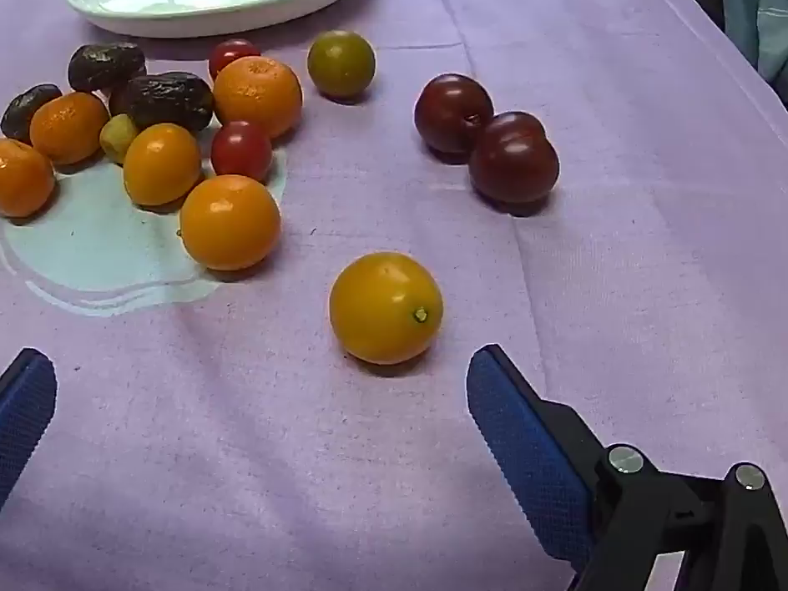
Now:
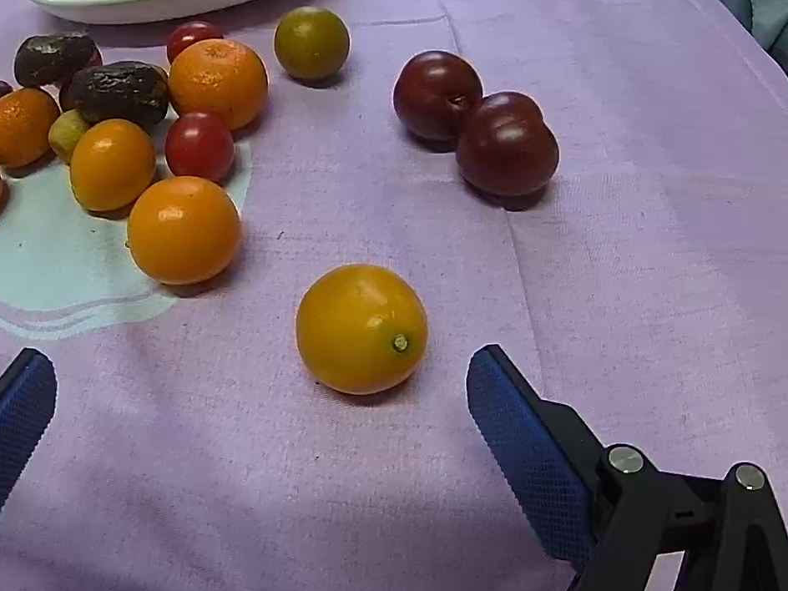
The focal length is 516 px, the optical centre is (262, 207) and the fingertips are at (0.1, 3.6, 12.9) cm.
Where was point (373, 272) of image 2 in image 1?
[397, 258]
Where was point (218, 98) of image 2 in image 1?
[259, 109]
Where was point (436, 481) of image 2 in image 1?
[450, 440]
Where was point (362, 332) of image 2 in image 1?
[388, 305]
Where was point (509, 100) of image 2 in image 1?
[516, 118]
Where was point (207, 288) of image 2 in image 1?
[249, 274]
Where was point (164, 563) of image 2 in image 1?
[208, 510]
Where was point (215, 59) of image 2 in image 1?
[257, 74]
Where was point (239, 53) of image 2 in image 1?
[279, 70]
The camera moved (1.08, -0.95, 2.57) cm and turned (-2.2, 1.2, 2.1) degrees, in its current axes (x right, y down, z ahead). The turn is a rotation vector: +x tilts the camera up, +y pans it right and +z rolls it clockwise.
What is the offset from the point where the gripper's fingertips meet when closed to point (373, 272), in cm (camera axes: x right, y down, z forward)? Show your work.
Match in image 1: (397, 258)
Lens distortion: small
Without the rotation = (397, 258) rotated by (2.2, -1.2, -2.1) degrees = (387, 233)
Parallax in y = 233 − 272 = -39 px
Pixels from centre = 233 − 207 = 26 px
Depth = (focal length × move down − pixels from centre × move ahead) / parallax = (516 × (-0.95) − 26 × 2.57) / (-39) = (-490.2 − 66.82) / (-39) = -557.02 / (-39) = 14.3 cm
Right of the camera = (x − centre x) × depth / focal length = (373 − 262) × 14.3 / 516 = 3.1 cm
Down from the camera = (y − centre y) × depth / focal length = (272 − 207) × 14.3 / 516 = 1.8 cm
From the fingertips = (right, down, depth) − fingertips = (3.1, 1.8, 14.3) − (0.1, 3.6, 12.9) = (3.0, -1.8, 1.4) cm
Would the fingertips close on that exact spot? no
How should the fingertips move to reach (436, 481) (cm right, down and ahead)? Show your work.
Match in image 1: (450, 440)
Lens distortion: too large to triangulate
Depth by eye ≈ 12.6 cm
Right of the camera ≈ 4.9 cm
Down from the camera ≈ 7.8 cm
From the fingertips = (right, down, depth) − fingertips = (4.9, 7.8, 12.6) − (0.1, 3.6, 12.9) = (4.8, 4.2, -0.3) cm
Would the fingertips close on that exact spot? no
